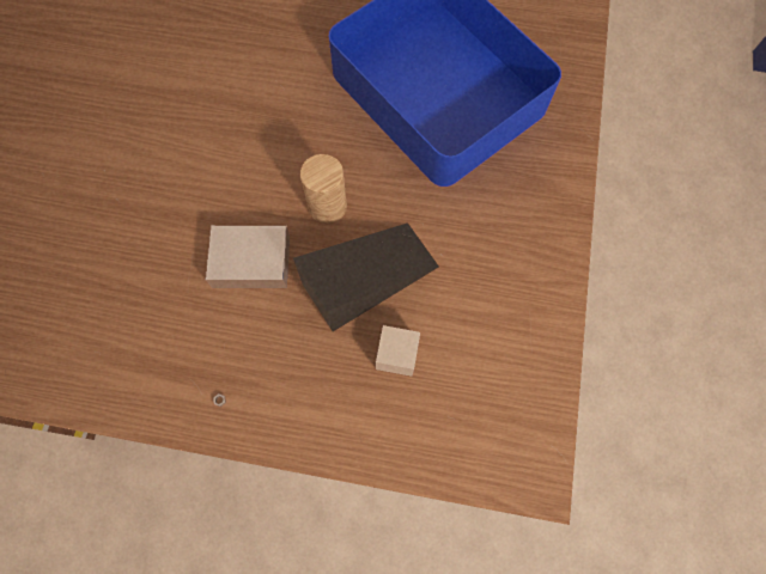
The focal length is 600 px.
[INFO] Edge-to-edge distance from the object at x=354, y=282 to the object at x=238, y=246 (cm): 1.5
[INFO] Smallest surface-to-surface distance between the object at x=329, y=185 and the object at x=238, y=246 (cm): 2.9
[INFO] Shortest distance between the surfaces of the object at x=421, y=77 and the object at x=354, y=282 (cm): 5.1
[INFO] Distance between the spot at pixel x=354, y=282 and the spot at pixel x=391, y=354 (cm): 7.0
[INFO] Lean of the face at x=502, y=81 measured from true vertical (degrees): 90
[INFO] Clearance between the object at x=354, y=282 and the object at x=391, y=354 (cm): 2.7
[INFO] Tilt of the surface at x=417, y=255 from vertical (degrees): 60
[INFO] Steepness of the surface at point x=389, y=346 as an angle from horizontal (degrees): 0
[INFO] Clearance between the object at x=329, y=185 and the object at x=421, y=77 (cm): 7.9
